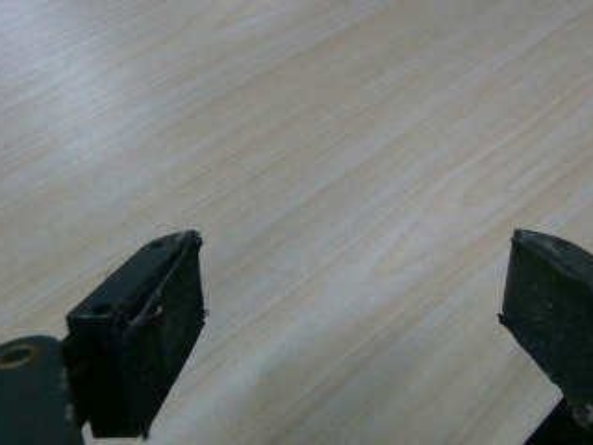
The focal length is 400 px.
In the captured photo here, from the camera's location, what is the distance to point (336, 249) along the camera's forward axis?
147mm

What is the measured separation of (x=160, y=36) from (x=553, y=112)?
0.208m

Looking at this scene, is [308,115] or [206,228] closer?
[206,228]

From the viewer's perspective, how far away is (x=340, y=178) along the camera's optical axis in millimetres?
164

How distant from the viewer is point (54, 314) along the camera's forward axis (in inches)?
5.67

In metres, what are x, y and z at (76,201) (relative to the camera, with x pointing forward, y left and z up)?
(0.171, 0.090, 0.009)

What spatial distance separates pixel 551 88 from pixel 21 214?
0.240m

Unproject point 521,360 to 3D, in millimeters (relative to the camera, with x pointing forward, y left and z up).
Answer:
(120, -70, -43)

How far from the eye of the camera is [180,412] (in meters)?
0.123

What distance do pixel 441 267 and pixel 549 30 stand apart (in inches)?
6.23

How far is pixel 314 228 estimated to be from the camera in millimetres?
153

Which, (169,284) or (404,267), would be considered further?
(404,267)

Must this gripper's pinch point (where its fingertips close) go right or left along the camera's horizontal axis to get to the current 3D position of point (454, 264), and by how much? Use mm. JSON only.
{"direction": "right", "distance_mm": 39}

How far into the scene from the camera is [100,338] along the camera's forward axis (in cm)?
6.3

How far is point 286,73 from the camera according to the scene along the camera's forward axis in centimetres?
20.3

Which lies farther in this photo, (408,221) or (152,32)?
(152,32)

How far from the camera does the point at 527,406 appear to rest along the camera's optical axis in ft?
0.372

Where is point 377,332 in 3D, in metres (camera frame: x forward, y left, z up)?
(0.130, -0.026, -0.036)

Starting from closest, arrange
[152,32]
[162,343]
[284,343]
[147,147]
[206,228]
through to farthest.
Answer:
[162,343] < [284,343] < [206,228] < [147,147] < [152,32]

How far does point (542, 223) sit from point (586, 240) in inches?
0.63

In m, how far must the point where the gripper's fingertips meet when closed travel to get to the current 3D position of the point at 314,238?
0.039

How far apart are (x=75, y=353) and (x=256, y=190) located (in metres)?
0.107

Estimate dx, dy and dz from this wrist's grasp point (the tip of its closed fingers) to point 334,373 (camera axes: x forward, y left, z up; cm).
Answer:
(1.1, 0.5, -3.9)

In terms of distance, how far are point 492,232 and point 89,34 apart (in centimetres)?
23.9

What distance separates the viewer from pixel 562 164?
15.8 cm

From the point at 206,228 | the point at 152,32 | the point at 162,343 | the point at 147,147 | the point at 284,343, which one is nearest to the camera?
the point at 162,343

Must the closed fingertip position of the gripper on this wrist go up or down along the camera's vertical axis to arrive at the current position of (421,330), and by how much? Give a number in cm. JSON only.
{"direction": "down", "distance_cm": 2.8}
